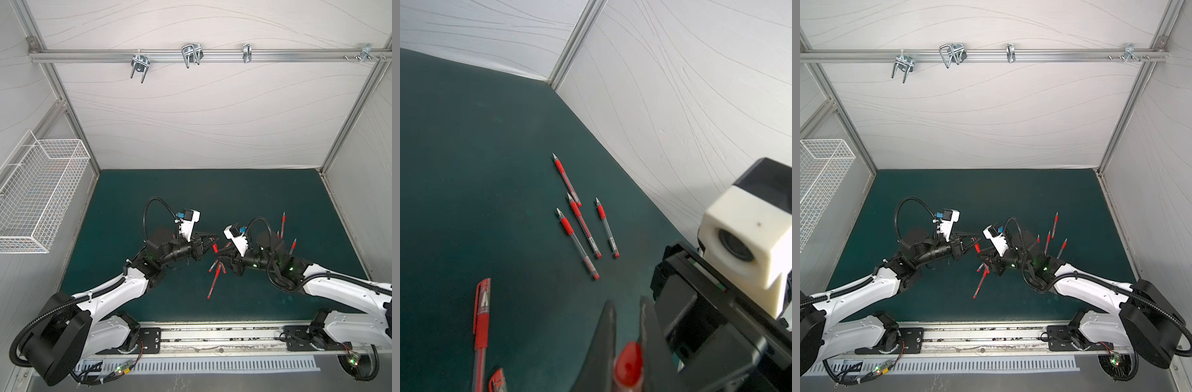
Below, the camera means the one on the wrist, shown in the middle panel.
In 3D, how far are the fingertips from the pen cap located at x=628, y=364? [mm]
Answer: 18
